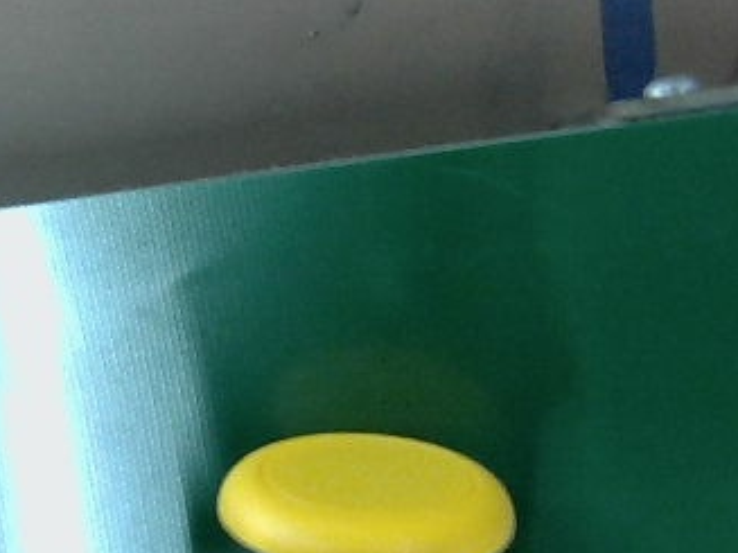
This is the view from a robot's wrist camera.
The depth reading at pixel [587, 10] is 21.8 centimeters.
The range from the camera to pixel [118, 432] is 16.3 centimeters.
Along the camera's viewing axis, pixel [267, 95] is 22.6 centimeters out.
